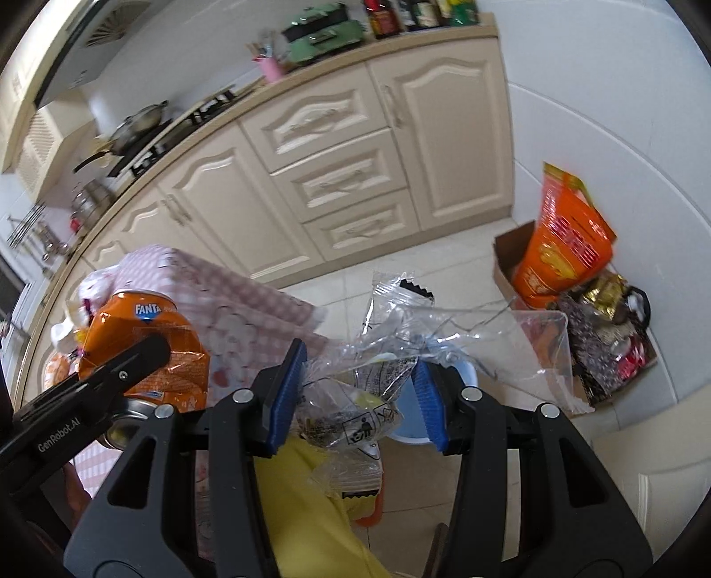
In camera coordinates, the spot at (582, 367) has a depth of 0.398 m.
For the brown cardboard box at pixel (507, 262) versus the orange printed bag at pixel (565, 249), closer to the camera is the orange printed bag.
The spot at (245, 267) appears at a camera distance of 1.116 m.
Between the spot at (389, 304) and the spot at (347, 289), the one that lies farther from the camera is the spot at (347, 289).
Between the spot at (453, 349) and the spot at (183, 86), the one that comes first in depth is the spot at (453, 349).
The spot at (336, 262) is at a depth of 1.149 m.
